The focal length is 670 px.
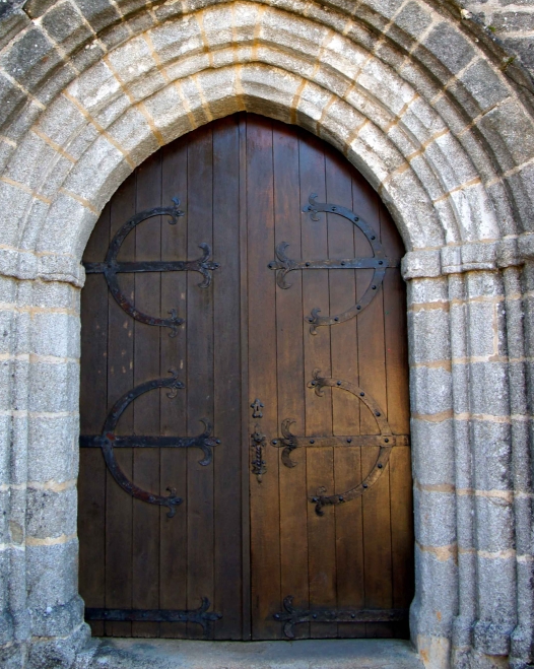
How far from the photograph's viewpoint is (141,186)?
3.55 m

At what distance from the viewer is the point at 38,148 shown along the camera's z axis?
3162mm

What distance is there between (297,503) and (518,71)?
2.28 m

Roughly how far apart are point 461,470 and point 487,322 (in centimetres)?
68

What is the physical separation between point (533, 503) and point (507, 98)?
5.84ft

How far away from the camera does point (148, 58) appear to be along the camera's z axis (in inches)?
126

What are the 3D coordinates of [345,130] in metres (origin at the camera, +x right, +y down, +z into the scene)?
(0.39, -1.01, 3.29)

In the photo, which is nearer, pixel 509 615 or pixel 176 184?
pixel 509 615

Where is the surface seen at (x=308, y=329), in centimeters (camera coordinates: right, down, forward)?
(21, -3, 344)

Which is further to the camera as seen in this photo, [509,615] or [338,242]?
[338,242]

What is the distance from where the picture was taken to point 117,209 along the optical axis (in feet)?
11.6

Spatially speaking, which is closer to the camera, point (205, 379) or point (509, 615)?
point (509, 615)

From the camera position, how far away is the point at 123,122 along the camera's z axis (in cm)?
330

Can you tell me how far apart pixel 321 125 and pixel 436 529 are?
6.61 ft

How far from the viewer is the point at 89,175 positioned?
10.7 ft

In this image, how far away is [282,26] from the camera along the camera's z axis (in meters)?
3.20

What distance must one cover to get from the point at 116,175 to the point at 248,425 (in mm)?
1429

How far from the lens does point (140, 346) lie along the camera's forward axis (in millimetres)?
3492

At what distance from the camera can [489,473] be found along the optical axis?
2.98 m

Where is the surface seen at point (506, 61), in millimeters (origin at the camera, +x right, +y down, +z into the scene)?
(1066, -1217, 2945)

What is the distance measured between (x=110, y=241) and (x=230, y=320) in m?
0.77
